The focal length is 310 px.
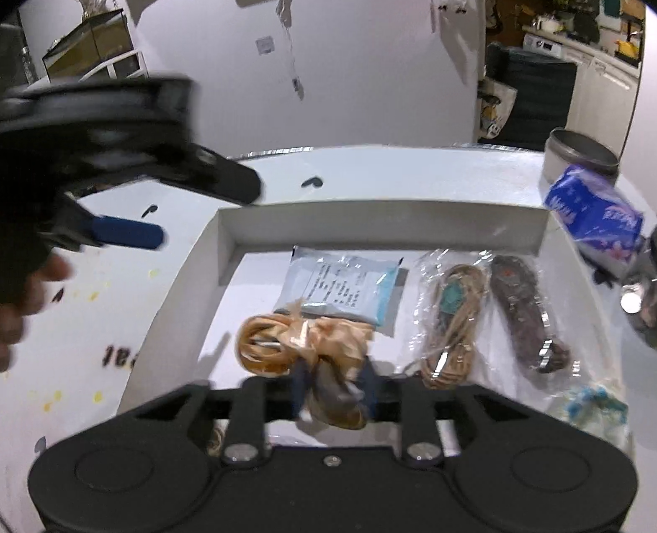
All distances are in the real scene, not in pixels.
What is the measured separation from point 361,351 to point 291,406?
0.178ft

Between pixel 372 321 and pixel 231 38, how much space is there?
40.42 inches

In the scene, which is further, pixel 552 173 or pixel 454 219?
pixel 552 173

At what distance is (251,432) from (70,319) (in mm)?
387

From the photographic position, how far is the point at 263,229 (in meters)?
0.296

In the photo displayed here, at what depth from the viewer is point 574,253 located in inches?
7.43

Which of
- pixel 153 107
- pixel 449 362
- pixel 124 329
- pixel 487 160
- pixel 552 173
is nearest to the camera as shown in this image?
pixel 153 107

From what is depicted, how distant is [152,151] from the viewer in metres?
0.085

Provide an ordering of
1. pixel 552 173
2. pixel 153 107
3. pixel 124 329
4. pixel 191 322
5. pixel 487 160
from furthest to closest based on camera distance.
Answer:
pixel 487 160, pixel 552 173, pixel 124 329, pixel 191 322, pixel 153 107

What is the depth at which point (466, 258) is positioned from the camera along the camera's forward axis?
0.858ft

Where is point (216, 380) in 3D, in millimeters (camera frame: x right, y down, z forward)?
(-87, 87, 218)

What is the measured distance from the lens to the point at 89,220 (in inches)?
6.09

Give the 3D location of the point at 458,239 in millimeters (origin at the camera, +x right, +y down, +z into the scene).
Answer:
(118, -26, 265)

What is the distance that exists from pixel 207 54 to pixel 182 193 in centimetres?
75.3

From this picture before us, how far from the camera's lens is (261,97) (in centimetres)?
94.3

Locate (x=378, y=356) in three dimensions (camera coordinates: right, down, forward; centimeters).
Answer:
(3.6, 6.4, 21.4)

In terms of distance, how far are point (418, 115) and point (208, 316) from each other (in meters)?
0.954

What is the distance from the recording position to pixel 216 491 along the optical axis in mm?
44

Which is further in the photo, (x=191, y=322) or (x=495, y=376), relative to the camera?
(x=191, y=322)

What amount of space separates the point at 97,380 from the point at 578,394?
38.4 cm

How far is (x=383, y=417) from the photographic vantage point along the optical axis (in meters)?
0.094

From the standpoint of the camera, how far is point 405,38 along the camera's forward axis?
734mm

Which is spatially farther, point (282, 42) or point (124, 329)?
point (282, 42)
